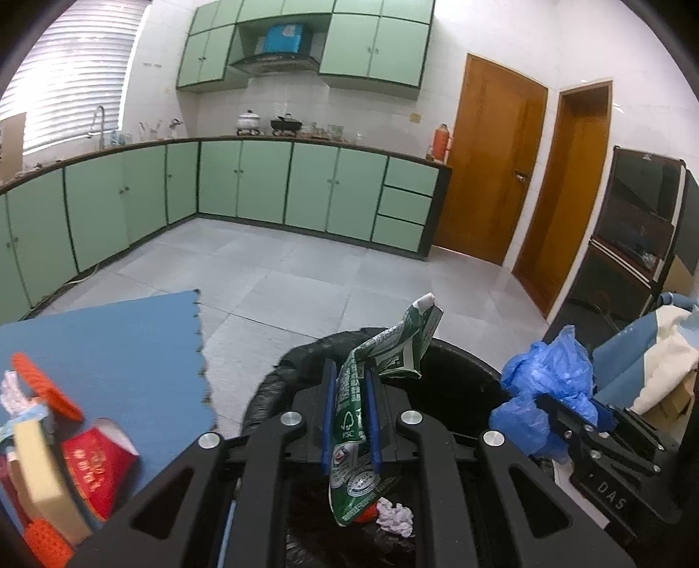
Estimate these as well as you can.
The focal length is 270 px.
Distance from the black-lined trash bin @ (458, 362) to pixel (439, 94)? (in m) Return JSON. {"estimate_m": 2.42}
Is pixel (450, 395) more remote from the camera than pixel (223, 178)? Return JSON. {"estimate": false}
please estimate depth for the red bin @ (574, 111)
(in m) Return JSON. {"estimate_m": null}
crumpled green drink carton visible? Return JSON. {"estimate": true}
